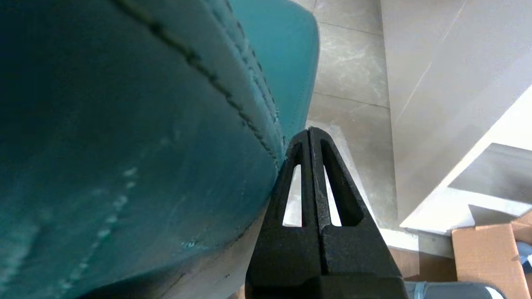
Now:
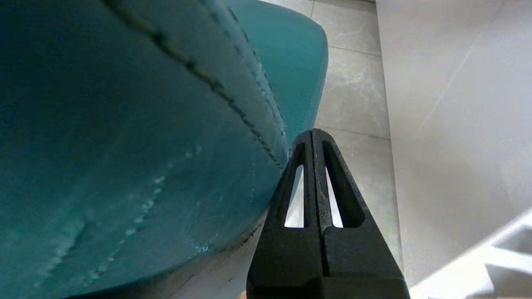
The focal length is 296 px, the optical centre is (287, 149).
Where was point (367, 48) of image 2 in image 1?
[370, 28]
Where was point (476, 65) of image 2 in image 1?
[463, 28]
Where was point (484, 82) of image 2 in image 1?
[469, 41]
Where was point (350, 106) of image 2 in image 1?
[352, 79]
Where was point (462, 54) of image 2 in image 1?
[453, 21]
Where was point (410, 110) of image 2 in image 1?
[407, 78]
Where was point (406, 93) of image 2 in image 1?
[404, 64]
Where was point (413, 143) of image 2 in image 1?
[408, 106]
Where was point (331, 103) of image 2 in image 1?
[335, 75]
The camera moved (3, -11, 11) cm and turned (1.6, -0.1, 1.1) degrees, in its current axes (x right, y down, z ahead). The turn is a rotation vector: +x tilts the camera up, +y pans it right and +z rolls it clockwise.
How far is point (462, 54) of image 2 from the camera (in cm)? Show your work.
In image 1: (453, 21)
Lens distortion: small
Corrected for the turn = (453, 21) rotated by (-1.6, 0.1, -1.1) degrees = (449, 27)
Disparity in y = 27 - 54 = -27 px
Pixels from centre = 27 - 149 = -122 px
Depth = (focal length * move down - pixels from centre * move ahead) / disparity = (296 * (-11) - (-122) * 11) / (-27) = (-3256 - (-1342)) / (-27) = -1914 / (-27) = 70.9 cm
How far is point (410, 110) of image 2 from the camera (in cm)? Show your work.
In image 1: (407, 78)
Lens distortion: small
Corrected for the turn = (407, 78) rotated by (-1.6, 0.1, -1.1) degrees = (406, 84)
Disparity in y = 84 - 110 = -26 px
Pixels from centre = 84 - 149 = -65 px
Depth = (focal length * move down - pixels from centre * move ahead) / disparity = (296 * (-11) - (-65) * 11) / (-26) = (-3256 - (-715)) / (-26) = -2541 / (-26) = 97.7 cm
